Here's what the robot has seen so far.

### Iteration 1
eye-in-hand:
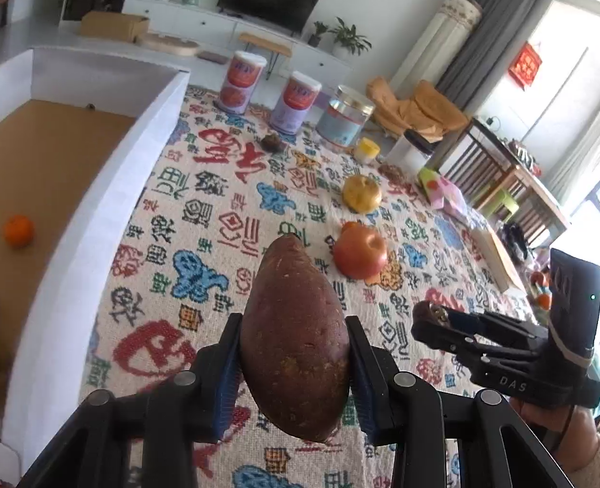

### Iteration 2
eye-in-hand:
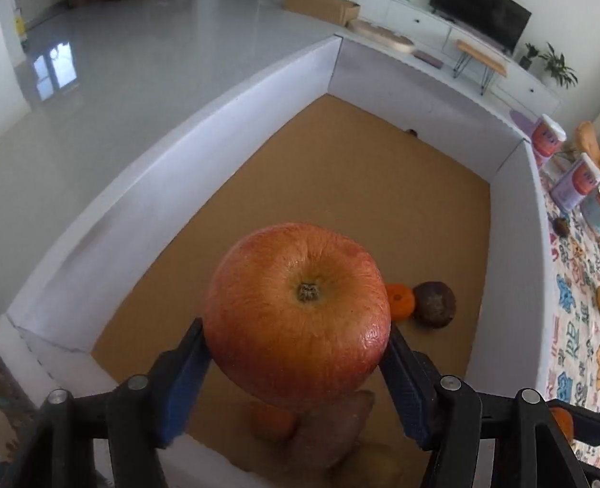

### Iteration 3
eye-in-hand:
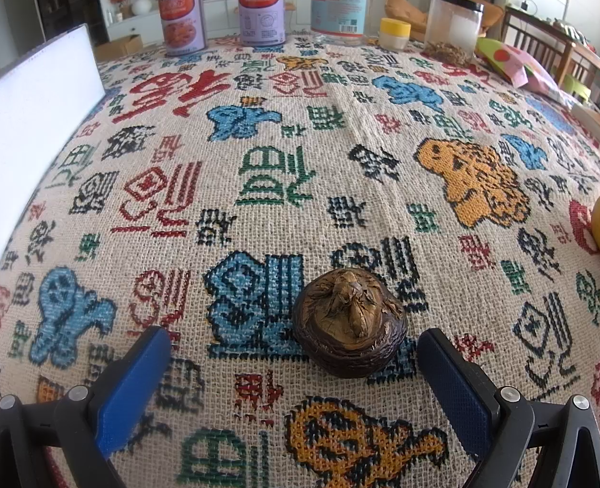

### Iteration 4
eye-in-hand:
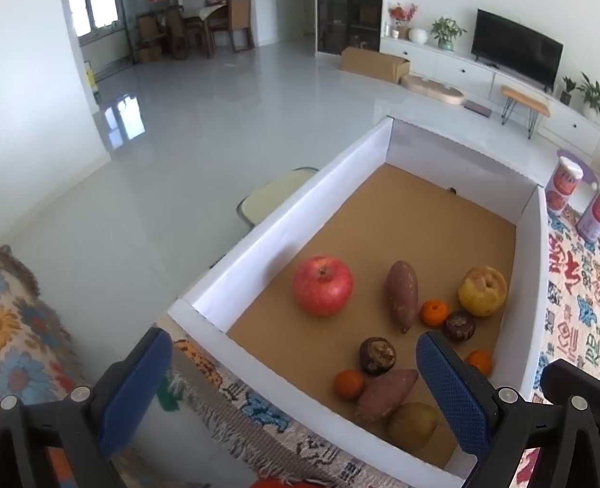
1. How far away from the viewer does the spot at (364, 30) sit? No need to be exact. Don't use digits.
eight feet
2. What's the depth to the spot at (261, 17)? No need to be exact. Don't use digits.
eleven feet
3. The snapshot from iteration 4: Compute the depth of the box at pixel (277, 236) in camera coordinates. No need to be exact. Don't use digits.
one foot
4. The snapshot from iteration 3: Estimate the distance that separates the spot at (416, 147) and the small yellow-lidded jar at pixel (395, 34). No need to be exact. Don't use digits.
one foot
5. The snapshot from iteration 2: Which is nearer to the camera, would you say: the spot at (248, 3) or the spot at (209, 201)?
the spot at (209, 201)
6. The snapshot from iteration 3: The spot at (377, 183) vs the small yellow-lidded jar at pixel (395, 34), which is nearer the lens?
the spot at (377, 183)
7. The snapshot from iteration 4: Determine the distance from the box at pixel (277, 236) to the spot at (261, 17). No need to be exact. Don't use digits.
fourteen feet
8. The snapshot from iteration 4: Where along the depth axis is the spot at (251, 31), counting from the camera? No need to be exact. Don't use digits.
eleven feet
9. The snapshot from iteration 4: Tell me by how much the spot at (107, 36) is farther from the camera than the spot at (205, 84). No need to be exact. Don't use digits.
two feet
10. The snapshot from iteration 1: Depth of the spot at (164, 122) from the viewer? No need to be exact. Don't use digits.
one foot
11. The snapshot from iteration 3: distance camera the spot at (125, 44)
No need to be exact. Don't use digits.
six feet
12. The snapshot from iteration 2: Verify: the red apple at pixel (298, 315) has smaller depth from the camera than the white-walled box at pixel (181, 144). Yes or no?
yes
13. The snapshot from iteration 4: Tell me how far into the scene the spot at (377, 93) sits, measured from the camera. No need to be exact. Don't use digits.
seven feet
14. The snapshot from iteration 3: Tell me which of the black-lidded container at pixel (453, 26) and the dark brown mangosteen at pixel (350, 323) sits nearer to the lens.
the dark brown mangosteen
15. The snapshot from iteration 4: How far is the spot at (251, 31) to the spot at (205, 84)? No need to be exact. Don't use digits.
six feet
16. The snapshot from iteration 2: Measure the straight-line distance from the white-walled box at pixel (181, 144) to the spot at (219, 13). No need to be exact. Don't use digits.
nine feet
